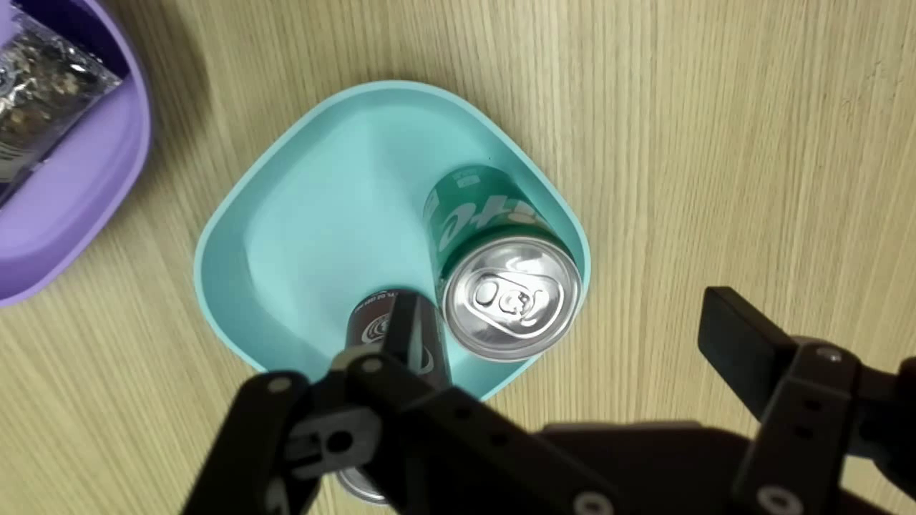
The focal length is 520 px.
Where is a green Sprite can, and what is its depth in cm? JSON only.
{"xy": [504, 265], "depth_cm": 19.2}
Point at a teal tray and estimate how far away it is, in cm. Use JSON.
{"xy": [313, 240], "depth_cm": 29.1}
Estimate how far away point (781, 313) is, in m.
0.358
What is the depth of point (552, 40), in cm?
26.4
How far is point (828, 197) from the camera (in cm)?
32.3
